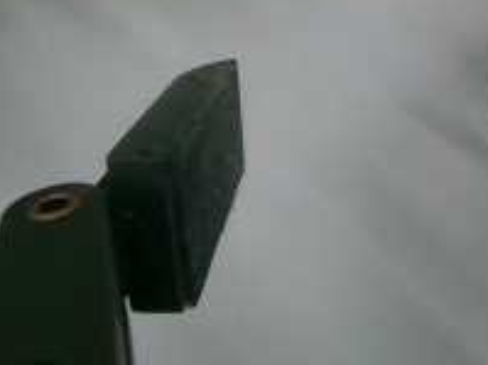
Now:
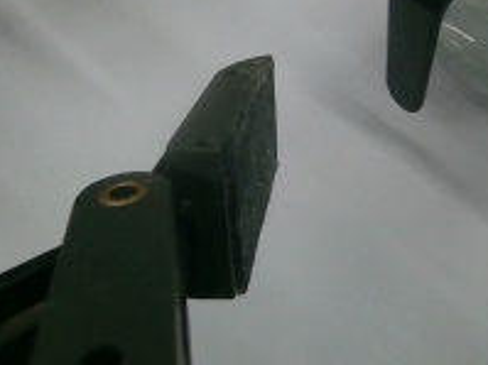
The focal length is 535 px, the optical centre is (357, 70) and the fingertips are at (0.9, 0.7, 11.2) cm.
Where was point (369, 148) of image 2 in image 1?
[468, 169]
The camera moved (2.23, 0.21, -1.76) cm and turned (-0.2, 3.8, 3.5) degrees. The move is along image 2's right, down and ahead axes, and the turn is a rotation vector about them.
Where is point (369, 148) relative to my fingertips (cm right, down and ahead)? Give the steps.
Same point in image 1: (468, 169)
Lens distortion: small
With the camera's turn undone = (468, 169) rotated by (0.2, -3.8, -3.5) degrees = (437, 160)
Parallax in x = 437 - 369 = 68 px
Pixels from centre = 437 - 357 = 80 px
Depth = (focal length * move right - pixels from centre * move ahead) / parallax = (535 * 2.23 - 80 * (-1.76)) / 68 = (1193.05 - (-140.8)) / 68 = 1333.85 / 68 = 19.6 cm
Right of the camera = (x - centre x) * depth / focal length = (369 - 357) * 19.6 / 535 = 0.4 cm
Down from the camera = (y - centre y) * depth / focal length = (148 - 70) * 19.6 / 535 = 2.9 cm
Offset = (right, down, depth) - fingertips = (0.4, 2.9, 19.6) - (0.9, 0.7, 11.2) = (-0.5, 2.2, 8.4) cm
Between the fingers? no
